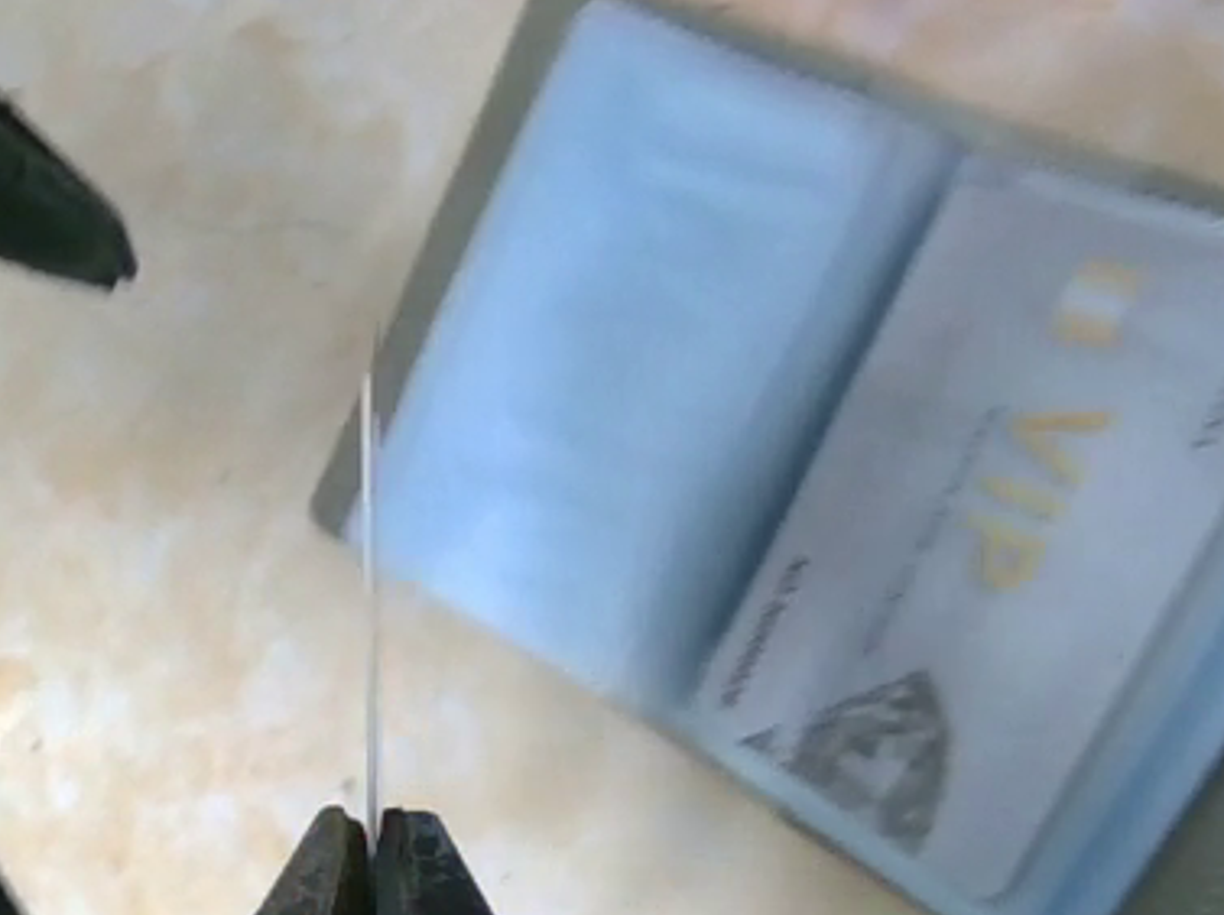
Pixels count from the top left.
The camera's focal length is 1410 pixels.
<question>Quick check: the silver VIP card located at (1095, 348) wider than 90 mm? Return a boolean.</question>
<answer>false</answer>
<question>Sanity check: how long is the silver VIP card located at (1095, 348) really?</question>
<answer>about 89 mm</answer>
